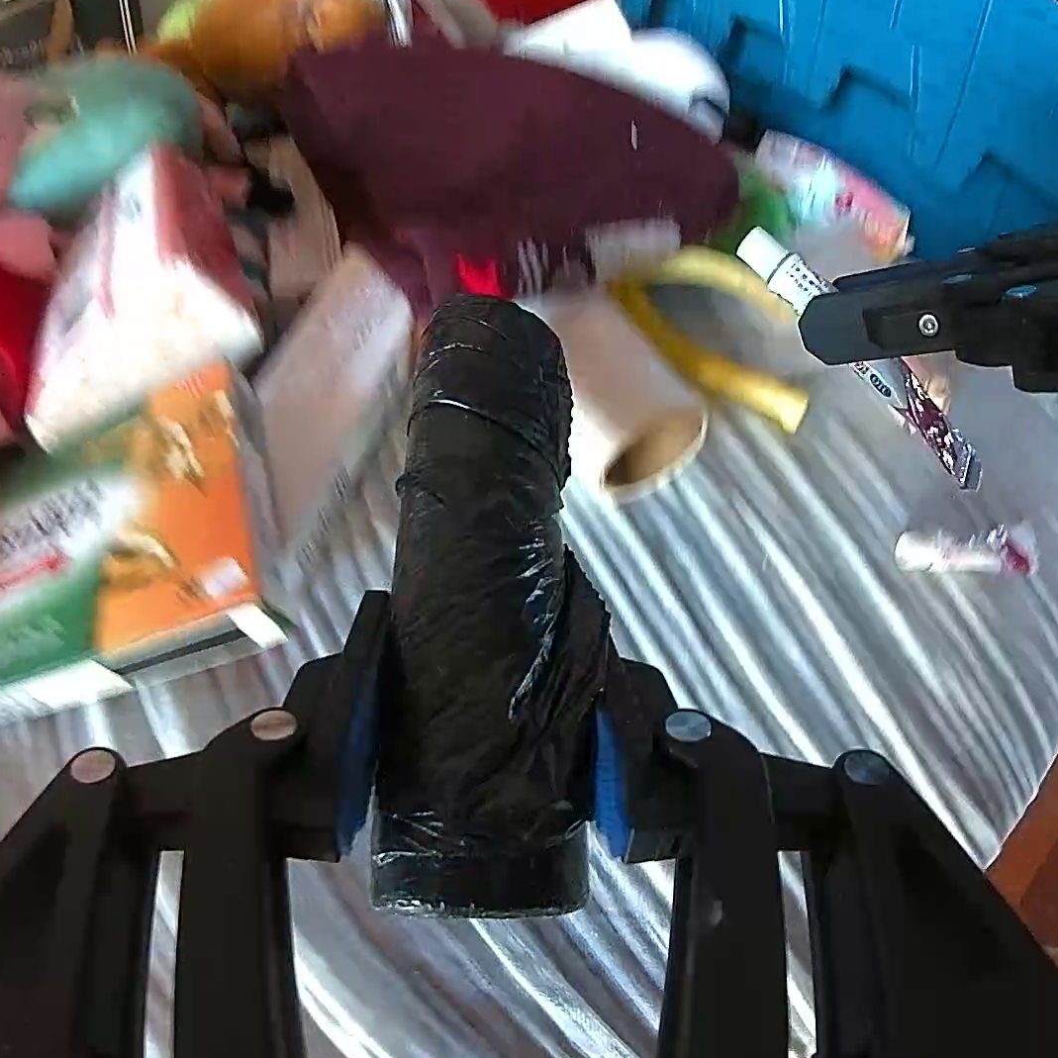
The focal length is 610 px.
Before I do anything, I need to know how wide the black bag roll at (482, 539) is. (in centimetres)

4.0 centimetres

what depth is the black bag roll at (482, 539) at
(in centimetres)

10.9 centimetres

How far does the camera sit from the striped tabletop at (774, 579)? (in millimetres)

198 millimetres

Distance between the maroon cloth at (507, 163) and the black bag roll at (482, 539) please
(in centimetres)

20.1 centimetres

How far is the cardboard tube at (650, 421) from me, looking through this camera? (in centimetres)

19.3 centimetres

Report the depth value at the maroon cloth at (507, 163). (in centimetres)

24.9 centimetres

